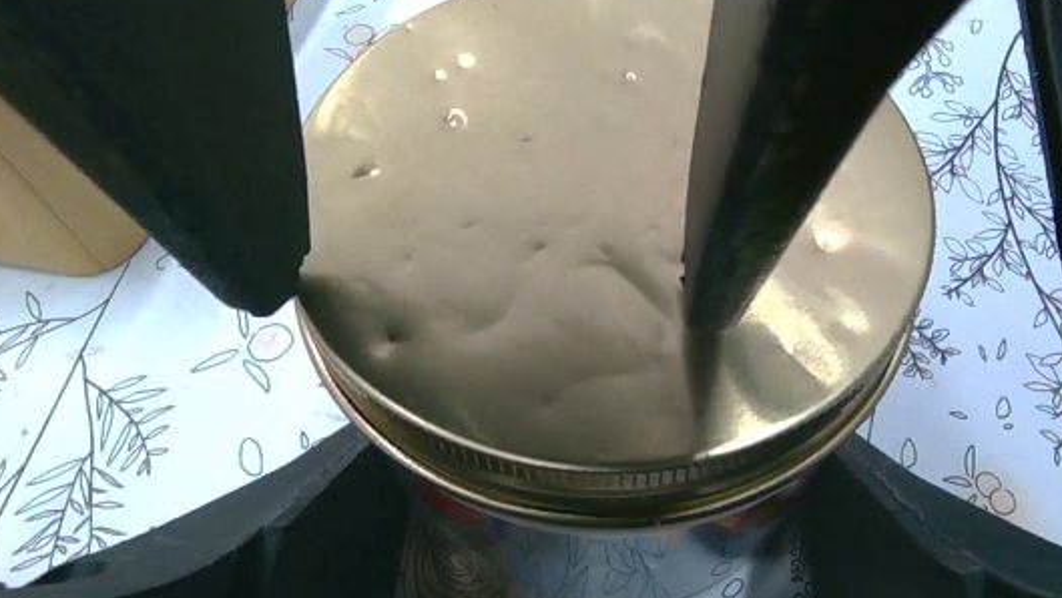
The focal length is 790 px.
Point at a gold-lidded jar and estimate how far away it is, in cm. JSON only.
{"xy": [496, 334], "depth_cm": 8.6}
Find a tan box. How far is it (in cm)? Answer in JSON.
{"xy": [51, 219], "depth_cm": 15.6}
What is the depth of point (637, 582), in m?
0.119
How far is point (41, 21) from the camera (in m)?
0.047
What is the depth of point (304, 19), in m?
0.219
